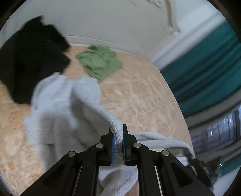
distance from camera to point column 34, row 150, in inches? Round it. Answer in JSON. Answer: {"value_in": 8}
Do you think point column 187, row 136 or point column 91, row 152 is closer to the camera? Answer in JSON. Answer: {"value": "point column 91, row 152"}
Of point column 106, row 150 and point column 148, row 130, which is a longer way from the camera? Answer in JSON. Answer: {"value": "point column 148, row 130"}
